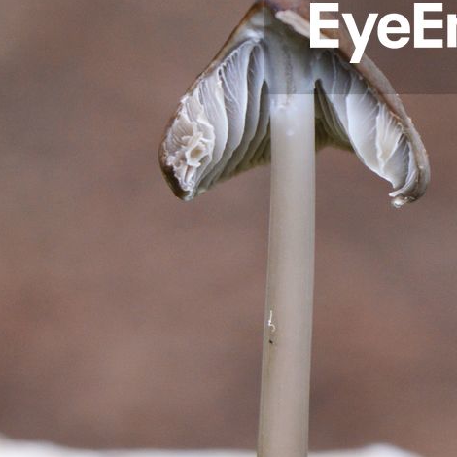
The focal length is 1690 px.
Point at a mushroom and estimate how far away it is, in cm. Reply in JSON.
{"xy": [289, 134], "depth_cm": 15.4}
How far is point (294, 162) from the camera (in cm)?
15.4
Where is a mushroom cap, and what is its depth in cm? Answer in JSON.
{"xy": [246, 92], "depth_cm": 15.9}
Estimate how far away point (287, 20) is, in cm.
15.1
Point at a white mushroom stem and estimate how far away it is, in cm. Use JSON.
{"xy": [287, 348], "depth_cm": 15.2}
